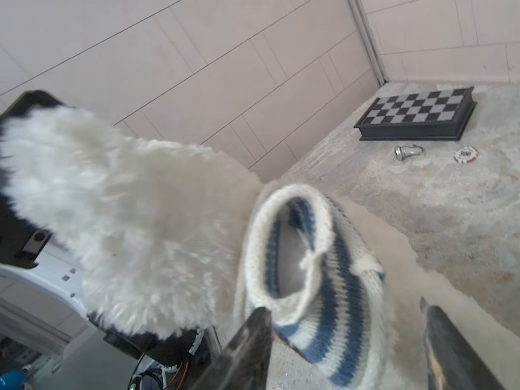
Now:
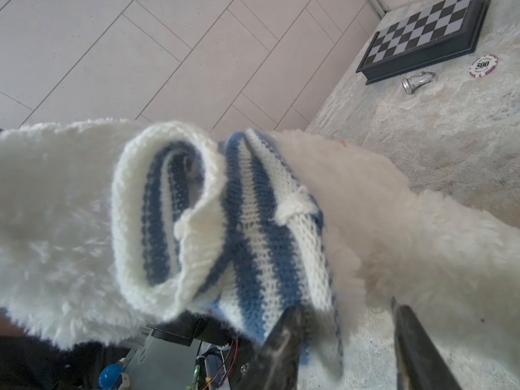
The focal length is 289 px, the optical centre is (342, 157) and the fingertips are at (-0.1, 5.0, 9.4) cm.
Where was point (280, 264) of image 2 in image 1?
[352, 303]
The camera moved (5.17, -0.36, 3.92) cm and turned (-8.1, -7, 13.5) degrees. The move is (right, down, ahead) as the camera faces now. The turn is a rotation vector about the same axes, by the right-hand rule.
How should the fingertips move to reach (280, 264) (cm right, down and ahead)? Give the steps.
Match in image 1: (352, 303)
Lens distortion: small
Without the rotation = (352, 303) rotated by (8.1, 7, -13.5) degrees = (414, 247)
Shift in x = 414 - 280 = 134 px
Pixels from centre = 414 - 342 = 72 px
Depth = (focal length · move right - pixels from centre · move ahead) / shift = (289 · 5.17 - 72 · 3.92) / 134 = (1494.13 - 282.24) / 134 = 1211.89 / 134 = 9.0 cm
Right of the camera ≈ -1.9 cm
Down from the camera ≈ 3.1 cm
Offset = (right, down, depth) - fingertips = (-1.9, 3.1, 9.0) - (-0.1, 5.0, 9.4) = (-1.8, -1.9, -0.4) cm
Between the fingers? no
